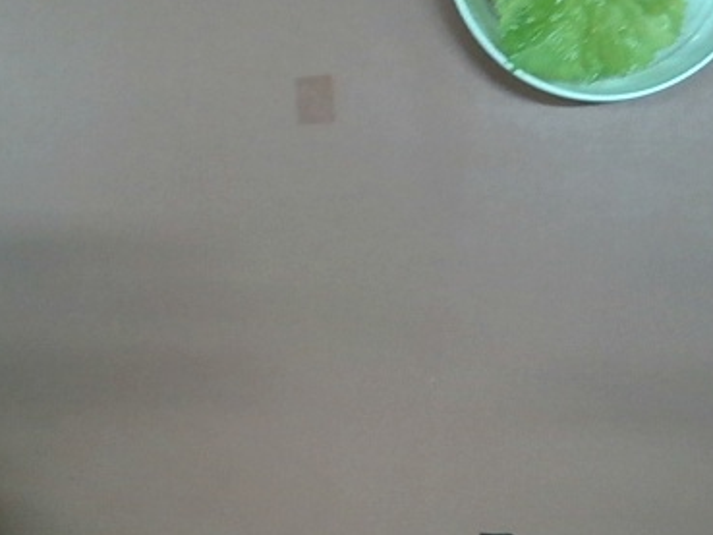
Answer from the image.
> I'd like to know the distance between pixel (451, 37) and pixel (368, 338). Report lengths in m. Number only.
0.202
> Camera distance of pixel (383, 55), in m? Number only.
0.479
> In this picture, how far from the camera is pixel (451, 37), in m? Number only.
0.479
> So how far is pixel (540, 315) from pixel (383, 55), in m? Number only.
0.200
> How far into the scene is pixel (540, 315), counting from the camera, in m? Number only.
0.509
